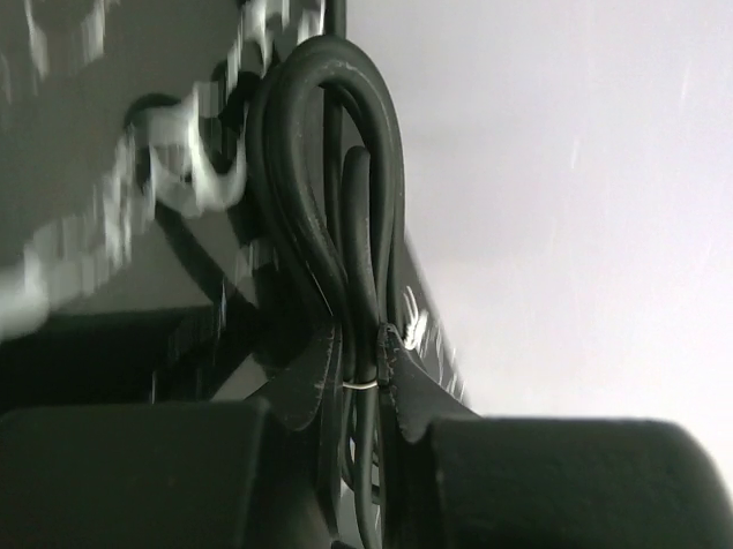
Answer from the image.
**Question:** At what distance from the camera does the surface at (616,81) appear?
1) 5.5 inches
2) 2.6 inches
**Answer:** 1

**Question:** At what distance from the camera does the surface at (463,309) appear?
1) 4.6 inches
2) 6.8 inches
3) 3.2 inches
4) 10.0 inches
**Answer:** 4

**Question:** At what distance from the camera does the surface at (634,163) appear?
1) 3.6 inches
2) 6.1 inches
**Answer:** 2

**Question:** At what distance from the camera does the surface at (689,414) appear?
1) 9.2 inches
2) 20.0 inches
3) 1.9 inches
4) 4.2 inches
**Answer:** 1

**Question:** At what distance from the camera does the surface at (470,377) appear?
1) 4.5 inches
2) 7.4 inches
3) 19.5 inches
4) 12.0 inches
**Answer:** 4

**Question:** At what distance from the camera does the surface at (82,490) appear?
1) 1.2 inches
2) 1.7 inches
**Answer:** 1

